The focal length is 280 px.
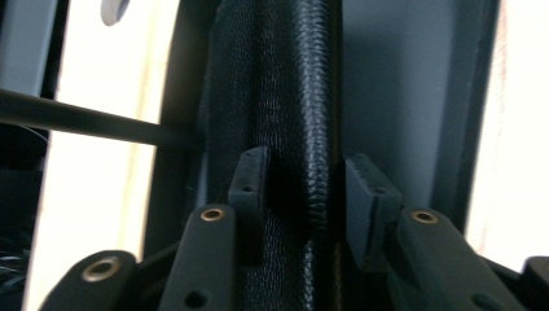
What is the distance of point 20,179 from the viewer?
3.796 feet

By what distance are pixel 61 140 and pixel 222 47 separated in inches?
9.15

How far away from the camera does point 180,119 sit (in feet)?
0.578

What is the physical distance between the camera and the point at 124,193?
23.4 centimetres

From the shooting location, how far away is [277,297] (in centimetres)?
9.4

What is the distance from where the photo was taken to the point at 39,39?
1188mm

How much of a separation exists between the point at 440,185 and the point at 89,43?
1.069ft

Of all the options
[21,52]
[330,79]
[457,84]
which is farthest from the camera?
[21,52]

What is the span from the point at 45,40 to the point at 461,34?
158.0 cm

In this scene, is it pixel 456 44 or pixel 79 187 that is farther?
pixel 79 187

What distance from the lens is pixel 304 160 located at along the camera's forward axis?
0.095 metres

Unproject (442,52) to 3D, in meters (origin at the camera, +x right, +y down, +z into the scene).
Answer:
(0.075, -0.046, 0.124)

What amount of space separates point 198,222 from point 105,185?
8.85 inches

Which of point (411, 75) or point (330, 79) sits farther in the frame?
point (411, 75)

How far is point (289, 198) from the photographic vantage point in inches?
3.84

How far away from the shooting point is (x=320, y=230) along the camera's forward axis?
3.51 inches

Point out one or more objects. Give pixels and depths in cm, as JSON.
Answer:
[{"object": "black textured strap", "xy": [304, 117], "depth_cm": 9.7}]

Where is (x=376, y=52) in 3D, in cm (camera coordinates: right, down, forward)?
(5.0, -5.1, 13.9)
